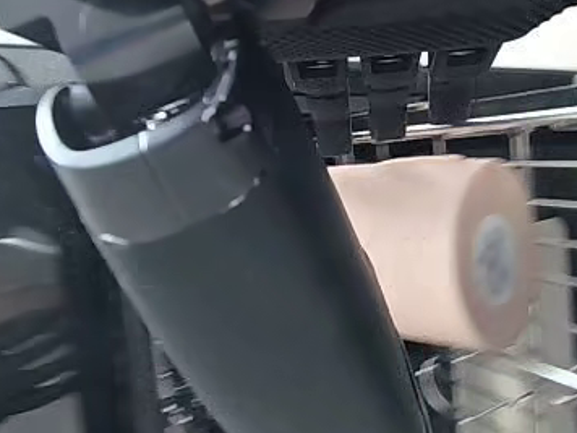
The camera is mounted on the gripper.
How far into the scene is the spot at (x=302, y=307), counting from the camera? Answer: 7.6 centimeters.
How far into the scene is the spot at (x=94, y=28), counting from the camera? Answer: 5.7 centimeters.
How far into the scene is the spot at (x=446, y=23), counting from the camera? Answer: 7.1 centimeters.
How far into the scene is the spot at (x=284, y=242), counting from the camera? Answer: 7.0 centimeters.
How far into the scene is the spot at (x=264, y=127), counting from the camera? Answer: 6.5 centimeters.
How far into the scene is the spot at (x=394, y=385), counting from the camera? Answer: 9.1 centimeters.
